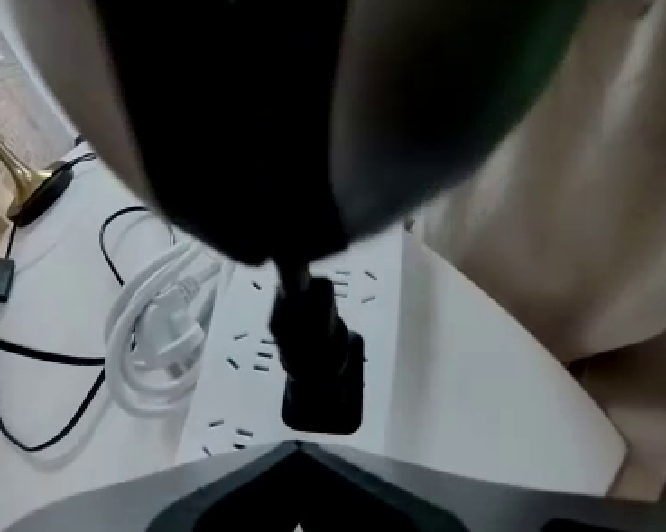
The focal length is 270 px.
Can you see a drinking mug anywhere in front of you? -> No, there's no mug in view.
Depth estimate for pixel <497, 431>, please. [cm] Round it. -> 12 centimeters.
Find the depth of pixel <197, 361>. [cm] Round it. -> 12 centimeters.
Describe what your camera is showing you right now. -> A white power strip with a black plug on it sits on a white table, next to a coiled white cable and some thin black cords. A gold-coloured object with a dark base stands at the left, and pale fabric hangs at the right. Large dark parts, probably of my gripper, cover the top and bottom of the view.
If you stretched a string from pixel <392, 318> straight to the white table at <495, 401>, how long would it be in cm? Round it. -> 8 centimeters.
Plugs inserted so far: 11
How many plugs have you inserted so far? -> I have inserted 11 plugs so far.
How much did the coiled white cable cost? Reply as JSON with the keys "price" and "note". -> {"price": null, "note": "The photo doesn't show what the cable cost, so I can't tell."}
